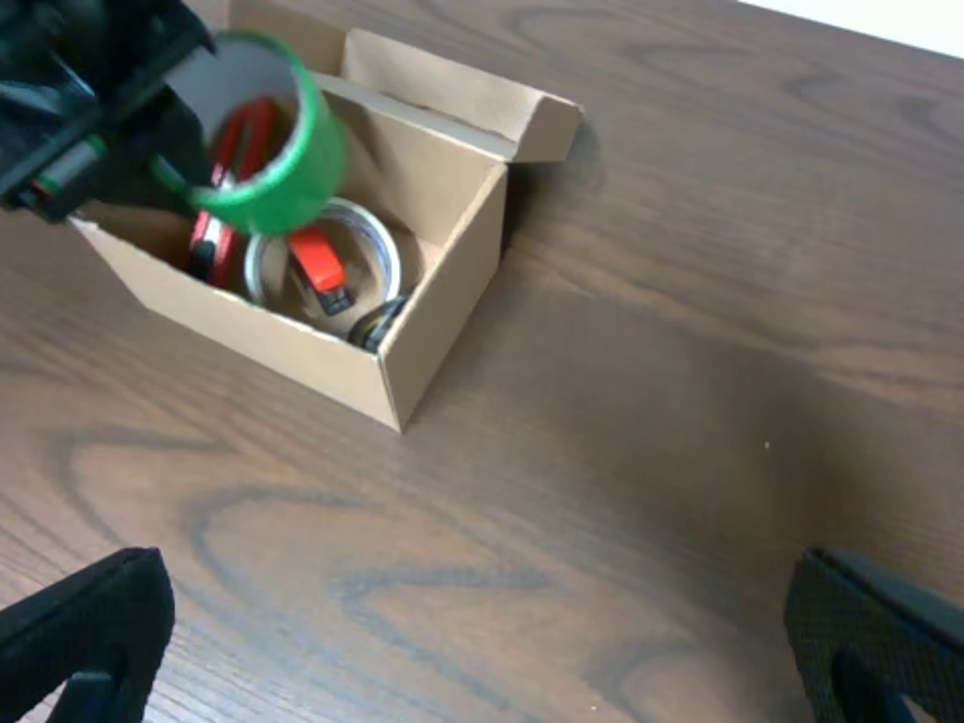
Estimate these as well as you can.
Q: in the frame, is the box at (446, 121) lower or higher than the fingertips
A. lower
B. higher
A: B
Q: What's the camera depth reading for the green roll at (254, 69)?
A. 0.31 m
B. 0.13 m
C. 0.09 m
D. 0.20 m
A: A
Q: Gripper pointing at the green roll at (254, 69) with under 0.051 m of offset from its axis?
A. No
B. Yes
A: A
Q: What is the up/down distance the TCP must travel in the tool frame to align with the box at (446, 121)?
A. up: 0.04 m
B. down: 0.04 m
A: A
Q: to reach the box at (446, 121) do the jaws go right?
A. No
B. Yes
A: A
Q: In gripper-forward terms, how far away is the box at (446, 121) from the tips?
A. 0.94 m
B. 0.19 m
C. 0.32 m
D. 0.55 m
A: C
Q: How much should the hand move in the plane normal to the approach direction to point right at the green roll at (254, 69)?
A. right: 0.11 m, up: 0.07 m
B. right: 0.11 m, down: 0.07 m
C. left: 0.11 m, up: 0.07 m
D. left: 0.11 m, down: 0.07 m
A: C
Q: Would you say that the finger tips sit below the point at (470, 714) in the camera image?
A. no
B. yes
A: A
